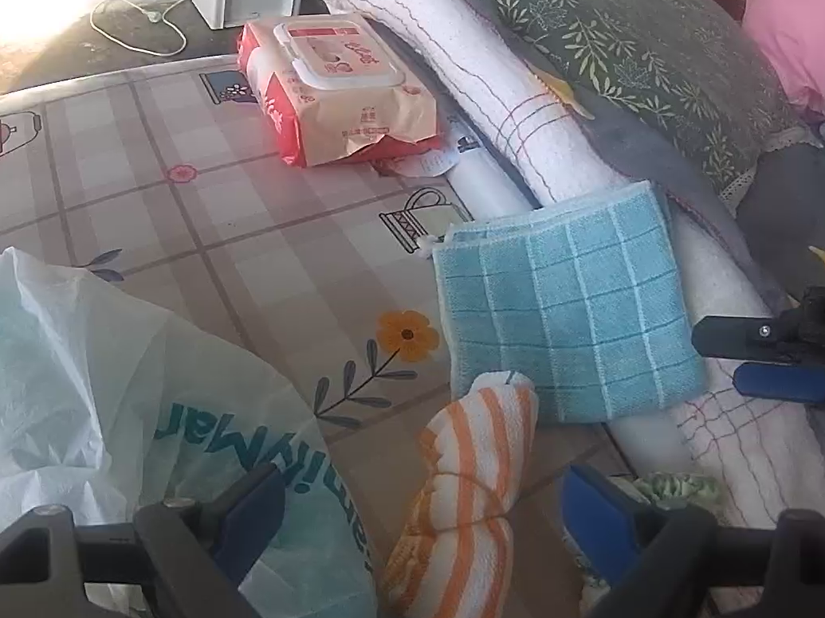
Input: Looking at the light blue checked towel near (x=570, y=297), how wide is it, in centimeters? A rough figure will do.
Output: 14 cm
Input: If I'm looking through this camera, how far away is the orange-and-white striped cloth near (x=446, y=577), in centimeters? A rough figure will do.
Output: 23 cm
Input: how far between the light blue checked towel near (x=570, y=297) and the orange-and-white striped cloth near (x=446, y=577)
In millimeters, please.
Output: 184 mm
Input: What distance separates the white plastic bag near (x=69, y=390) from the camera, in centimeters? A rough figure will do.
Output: 15 cm
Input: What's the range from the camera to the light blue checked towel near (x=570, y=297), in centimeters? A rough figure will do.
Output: 34 cm
